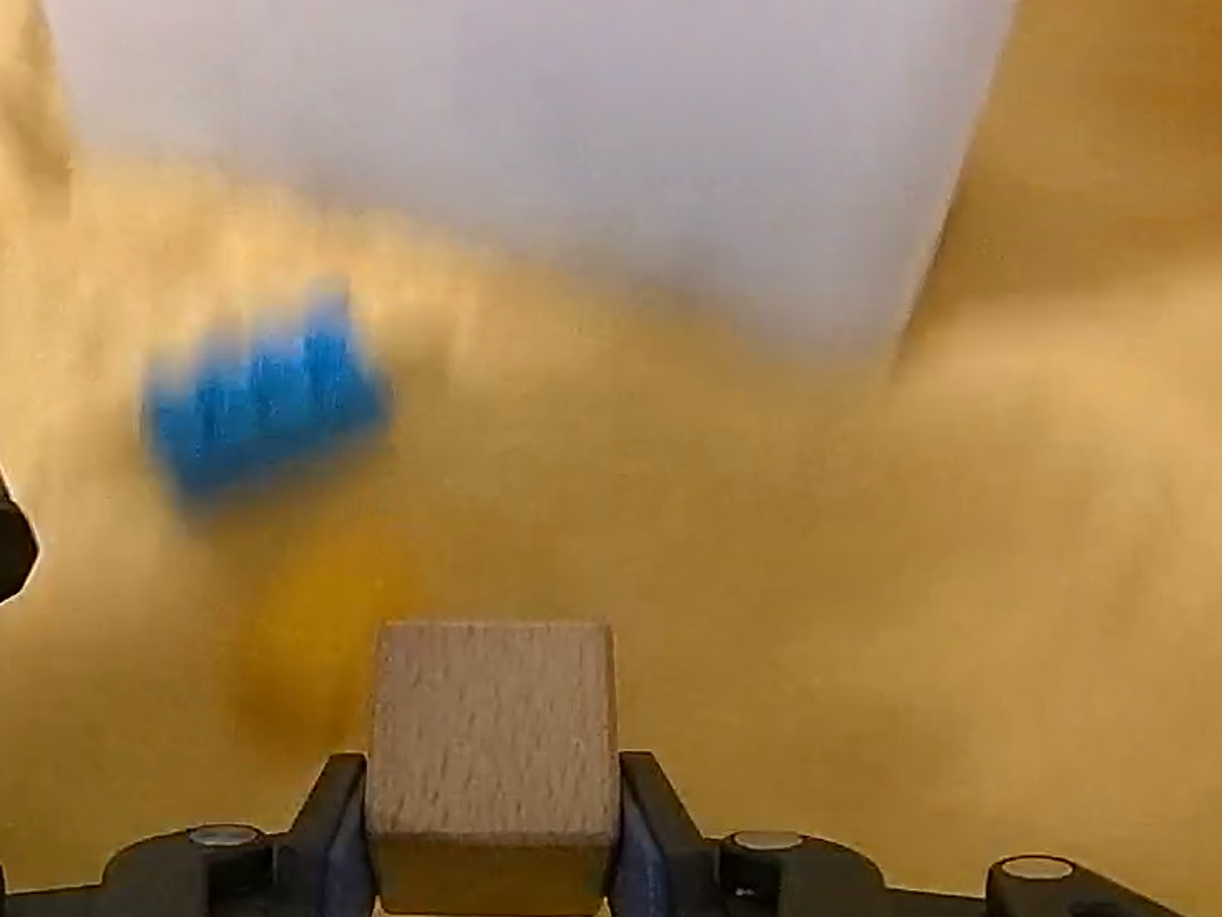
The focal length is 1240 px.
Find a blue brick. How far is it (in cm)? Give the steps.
Pixel: (233, 419)
Edge pixels: (153, 454), (365, 360)
Size in pixels = √((365 − 153)² + (454 − 360)²) = 232 px
Actual size ≈ 4.7 cm
Distance = focal length × actual size ÷ size in pixels = 1240 × 4.7 ÷ 232 = 25.1 cm
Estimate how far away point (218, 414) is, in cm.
24.2
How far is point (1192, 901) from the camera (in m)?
0.188
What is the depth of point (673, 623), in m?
0.230
